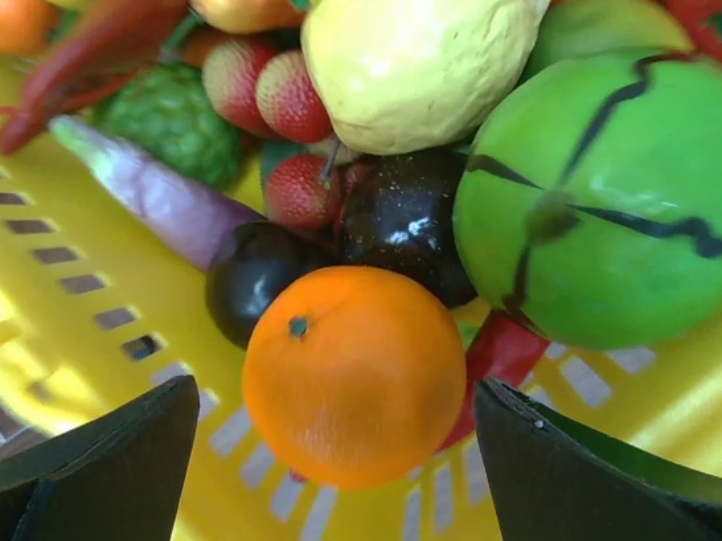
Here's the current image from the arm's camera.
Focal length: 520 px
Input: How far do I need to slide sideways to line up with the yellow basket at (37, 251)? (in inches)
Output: Left: 4.3 in.
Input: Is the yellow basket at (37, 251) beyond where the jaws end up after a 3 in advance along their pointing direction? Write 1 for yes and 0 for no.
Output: 0
